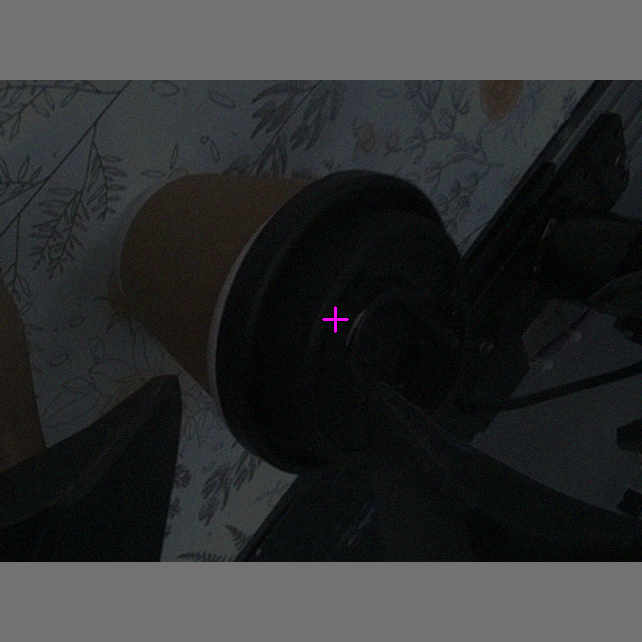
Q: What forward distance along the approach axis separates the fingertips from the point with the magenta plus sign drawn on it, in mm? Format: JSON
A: {"value_mm": 16}
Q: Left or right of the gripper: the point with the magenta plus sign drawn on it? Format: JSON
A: {"value": "right"}
